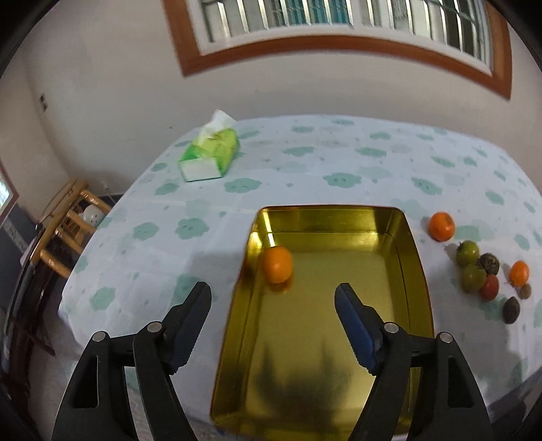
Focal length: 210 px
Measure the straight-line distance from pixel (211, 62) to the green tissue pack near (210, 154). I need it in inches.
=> about 24.3 inches
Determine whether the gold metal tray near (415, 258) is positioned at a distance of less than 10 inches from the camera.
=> yes
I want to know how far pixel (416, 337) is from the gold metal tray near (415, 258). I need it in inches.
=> about 5.2 inches
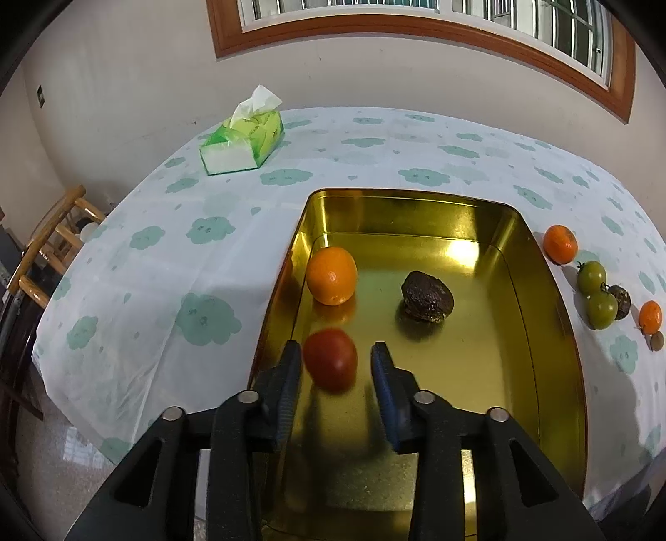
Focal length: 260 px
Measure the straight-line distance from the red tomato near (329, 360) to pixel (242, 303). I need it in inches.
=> about 3.7 inches
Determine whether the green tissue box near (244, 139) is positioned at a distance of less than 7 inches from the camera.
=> no
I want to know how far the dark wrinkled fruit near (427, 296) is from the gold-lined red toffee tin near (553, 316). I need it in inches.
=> about 3.6 inches
